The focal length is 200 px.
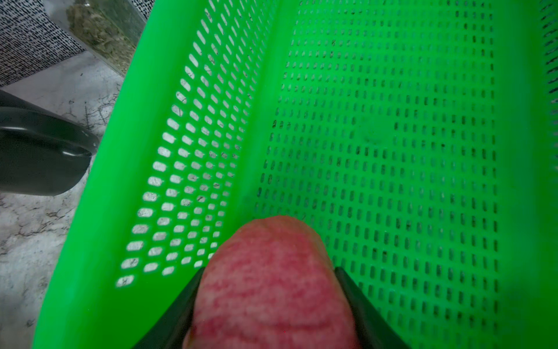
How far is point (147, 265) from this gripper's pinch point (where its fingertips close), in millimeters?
67

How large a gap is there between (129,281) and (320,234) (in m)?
0.121

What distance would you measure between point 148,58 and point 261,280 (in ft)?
0.346

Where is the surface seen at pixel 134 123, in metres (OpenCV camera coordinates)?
(-0.063, -0.019, 0.089)

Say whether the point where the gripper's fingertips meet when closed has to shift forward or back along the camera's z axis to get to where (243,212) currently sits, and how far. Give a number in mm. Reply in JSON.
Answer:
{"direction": "forward", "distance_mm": 69}

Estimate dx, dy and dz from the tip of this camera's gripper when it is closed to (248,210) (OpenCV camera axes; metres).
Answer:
(-0.020, -0.018, 0.069)

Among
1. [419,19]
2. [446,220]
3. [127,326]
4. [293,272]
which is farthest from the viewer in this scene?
[419,19]

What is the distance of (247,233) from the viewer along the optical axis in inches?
3.09

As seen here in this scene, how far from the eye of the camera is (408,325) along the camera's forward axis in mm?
128

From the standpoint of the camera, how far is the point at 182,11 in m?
0.103

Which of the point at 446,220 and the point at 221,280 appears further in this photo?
the point at 446,220

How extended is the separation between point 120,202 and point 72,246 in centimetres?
2.2

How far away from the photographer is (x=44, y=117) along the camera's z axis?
14.6cm

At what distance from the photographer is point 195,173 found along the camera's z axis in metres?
0.123

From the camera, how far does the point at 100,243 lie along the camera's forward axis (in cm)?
8.0

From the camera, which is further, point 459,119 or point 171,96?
point 459,119

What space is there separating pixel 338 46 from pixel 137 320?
23.7 centimetres

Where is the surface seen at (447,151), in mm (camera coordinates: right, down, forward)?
(134, -12, 148)

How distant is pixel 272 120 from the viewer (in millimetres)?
180

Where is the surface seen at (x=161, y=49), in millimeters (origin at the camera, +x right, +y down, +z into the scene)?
(-55, -55, 97)

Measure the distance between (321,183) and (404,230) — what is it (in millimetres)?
67

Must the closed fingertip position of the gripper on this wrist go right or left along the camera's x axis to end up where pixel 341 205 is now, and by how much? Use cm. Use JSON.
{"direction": "right", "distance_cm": 5.4}

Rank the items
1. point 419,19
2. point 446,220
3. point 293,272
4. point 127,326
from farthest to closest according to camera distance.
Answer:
point 419,19 > point 446,220 > point 127,326 > point 293,272

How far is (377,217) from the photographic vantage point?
5.77 inches

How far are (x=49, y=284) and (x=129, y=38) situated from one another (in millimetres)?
183

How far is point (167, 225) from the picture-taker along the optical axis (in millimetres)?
108
